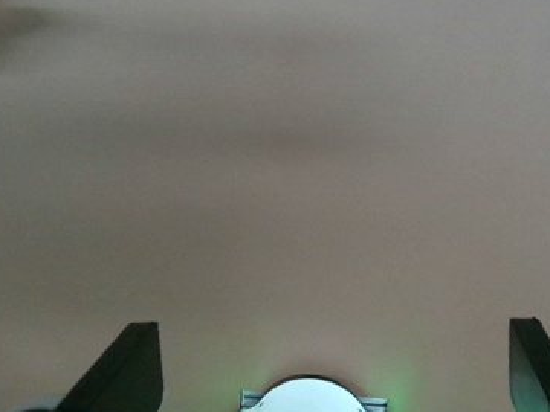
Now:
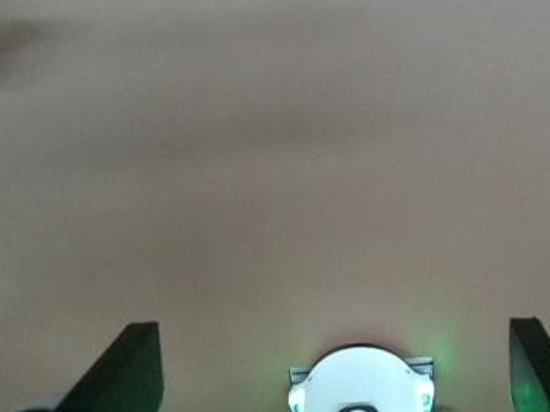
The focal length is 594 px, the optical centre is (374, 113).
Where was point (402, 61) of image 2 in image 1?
[398, 102]
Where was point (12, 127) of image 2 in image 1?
[6, 110]
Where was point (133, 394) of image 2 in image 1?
on the gripper
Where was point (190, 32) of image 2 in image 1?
[196, 44]
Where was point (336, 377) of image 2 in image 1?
[287, 407]
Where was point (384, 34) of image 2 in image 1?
[384, 73]
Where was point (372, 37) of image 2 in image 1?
[372, 74]
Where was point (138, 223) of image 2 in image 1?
[114, 223]
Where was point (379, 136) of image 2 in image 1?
[365, 171]
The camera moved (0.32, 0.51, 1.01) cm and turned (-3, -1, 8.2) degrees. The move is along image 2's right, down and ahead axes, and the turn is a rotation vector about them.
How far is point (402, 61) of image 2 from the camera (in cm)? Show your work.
In image 1: (398, 102)
Lens distortion: small
Without the rotation = (398, 102) rotated by (3, 1, -8.2) degrees = (404, 67)
Parallax in y = 67 - 61 = 6 px, too small to triangulate
Depth by eye ≈ 62.6 cm
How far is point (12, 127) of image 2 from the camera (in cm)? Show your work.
In image 1: (6, 110)
Lens distortion: small
Without the rotation = (6, 110) rotated by (3, 1, -8.2) degrees = (21, 130)
Parallax in x = 21 - 12 = 9 px, too small to triangulate
Depth by eye ≈ 63.7 cm
